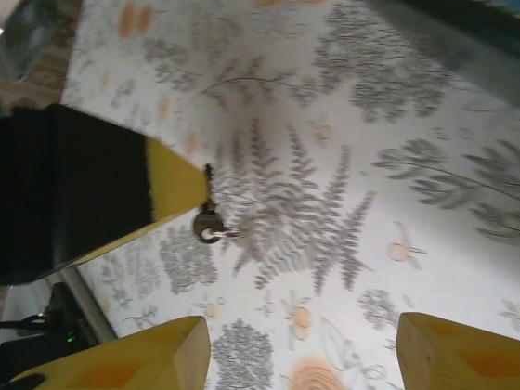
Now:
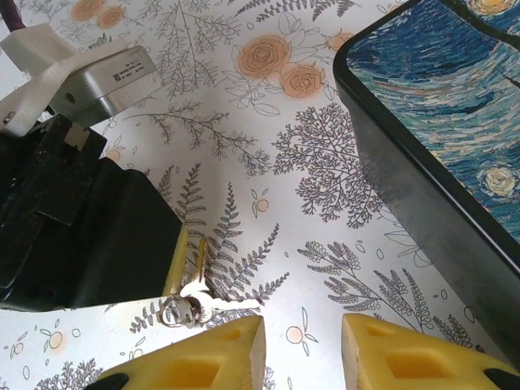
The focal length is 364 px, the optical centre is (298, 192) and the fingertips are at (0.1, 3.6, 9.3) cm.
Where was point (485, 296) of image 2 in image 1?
out of view
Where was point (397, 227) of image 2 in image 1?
[476, 93]
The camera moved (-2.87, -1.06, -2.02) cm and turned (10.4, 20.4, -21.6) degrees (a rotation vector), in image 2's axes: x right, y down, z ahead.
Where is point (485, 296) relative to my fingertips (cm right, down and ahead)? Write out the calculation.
In image 1: out of view, so can't triangulate
Depth ≈ 12.8 cm
Right of the camera = (x − centre x) × depth / focal length = (485 − 298) × 12.8 / 364 = 6.6 cm
Down from the camera = (y − centre y) × depth / focal length = (296 − 192) × 12.8 / 364 = 3.7 cm
From the fingertips = (right, down, depth) − fingertips = (6.6, 3.7, 12.8) − (0.1, 3.6, 9.3) = (6.5, 0.1, 3.5) cm
Between the fingers? no
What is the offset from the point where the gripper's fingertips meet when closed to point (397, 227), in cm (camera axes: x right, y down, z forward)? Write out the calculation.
In image 1: (476, 93)
Lens distortion: small
Corrected for the turn = (476, 93) rotated by (-10.4, -20.4, 21.6) degrees = (344, 208)
Disparity in x = 344 − 397 = -53 px
Pixels from centre = 344 − 298 = 46 px
Depth = (focal length × move right − pixels from centre × move ahead) / disparity = (364 × (-2.87) − 46 × (-2.02)) / (-53) = (-1044.68 − (-92.92)) / (-53) = -951.76 / (-53) = 18.0 cm
Right of the camera = (x − centre x) × depth / focal length = (397 − 298) × 18.0 / 364 = 4.9 cm
Down from the camera = (y − centre y) × depth / focal length = (227 − 192) × 18.0 / 364 = 1.7 cm
From the fingertips = (right, down, depth) − fingertips = (4.9, 1.7, 18.0) − (0.1, 3.6, 9.3) = (4.8, -1.9, 8.7) cm
Between the fingers? no
